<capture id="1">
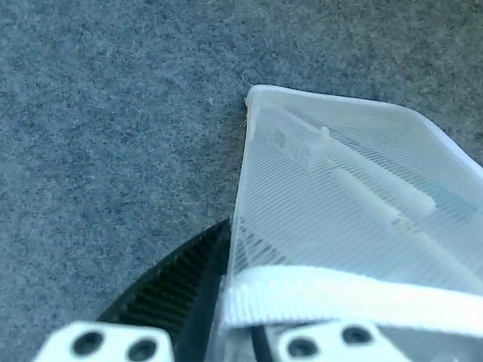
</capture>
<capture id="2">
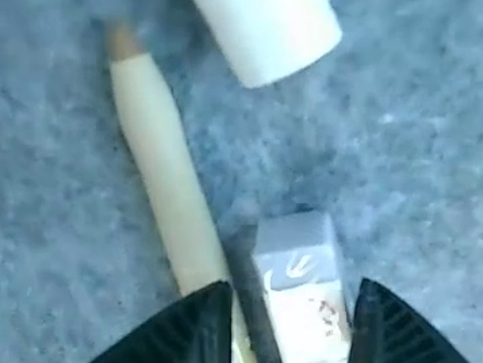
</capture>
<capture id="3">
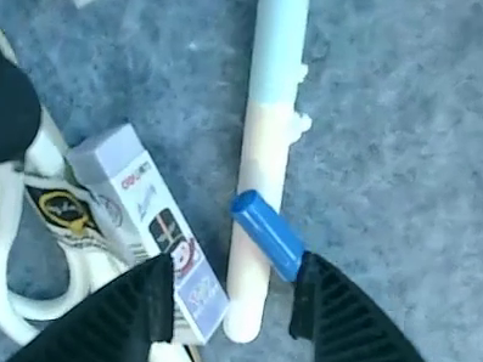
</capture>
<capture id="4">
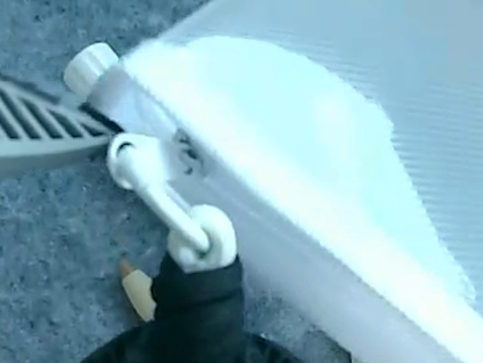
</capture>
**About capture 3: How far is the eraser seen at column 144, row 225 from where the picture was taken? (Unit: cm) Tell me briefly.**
Approximately 13.2 centimeters.

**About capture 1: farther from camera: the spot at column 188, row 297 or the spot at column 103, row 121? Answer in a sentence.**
I'd go with the spot at column 103, row 121.

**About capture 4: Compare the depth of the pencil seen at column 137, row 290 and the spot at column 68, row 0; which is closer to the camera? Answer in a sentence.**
That would be the pencil seen at column 137, row 290.

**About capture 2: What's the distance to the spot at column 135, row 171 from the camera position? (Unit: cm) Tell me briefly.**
Depth: 12.7 centimeters.

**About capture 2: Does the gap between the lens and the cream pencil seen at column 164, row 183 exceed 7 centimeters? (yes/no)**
yes

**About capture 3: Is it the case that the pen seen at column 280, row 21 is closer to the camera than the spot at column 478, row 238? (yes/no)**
yes

